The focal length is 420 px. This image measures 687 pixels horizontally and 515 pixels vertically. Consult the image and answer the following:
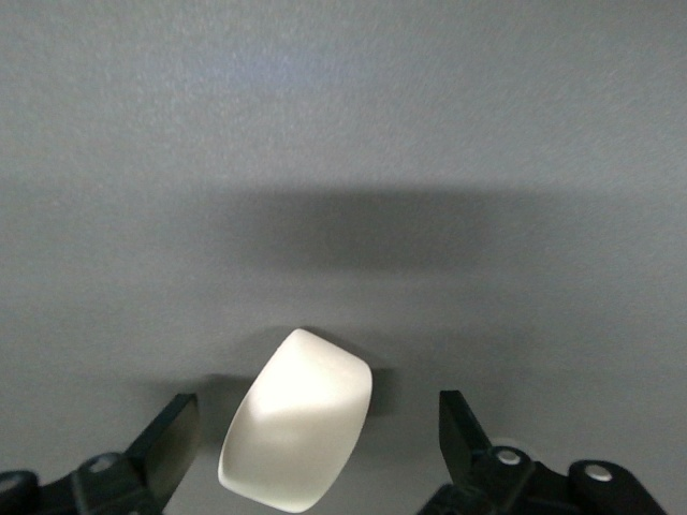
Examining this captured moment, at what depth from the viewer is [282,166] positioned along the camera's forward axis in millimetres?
143

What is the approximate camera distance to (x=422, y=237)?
152 millimetres

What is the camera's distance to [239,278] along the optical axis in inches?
6.02

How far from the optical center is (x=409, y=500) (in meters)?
0.18

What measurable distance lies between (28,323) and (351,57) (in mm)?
151

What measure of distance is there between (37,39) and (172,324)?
102 mm

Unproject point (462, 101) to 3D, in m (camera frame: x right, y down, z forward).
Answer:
(0.039, -0.055, 0.141)

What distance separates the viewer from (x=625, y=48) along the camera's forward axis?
5.47 inches

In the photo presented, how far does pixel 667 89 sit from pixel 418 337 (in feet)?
0.40

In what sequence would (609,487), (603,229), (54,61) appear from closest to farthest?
(609,487), (54,61), (603,229)

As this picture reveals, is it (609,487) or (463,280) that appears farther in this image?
(463,280)

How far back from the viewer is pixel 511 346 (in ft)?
0.54

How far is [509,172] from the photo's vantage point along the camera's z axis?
0.15 metres

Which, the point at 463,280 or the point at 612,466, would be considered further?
the point at 463,280

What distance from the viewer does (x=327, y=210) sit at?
148 mm

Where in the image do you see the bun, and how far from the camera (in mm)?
[297, 424], 138 mm

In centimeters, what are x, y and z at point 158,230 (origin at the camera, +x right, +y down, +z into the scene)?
(-6.7, -1.1, 14.7)

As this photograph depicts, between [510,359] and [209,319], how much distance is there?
0.391 ft
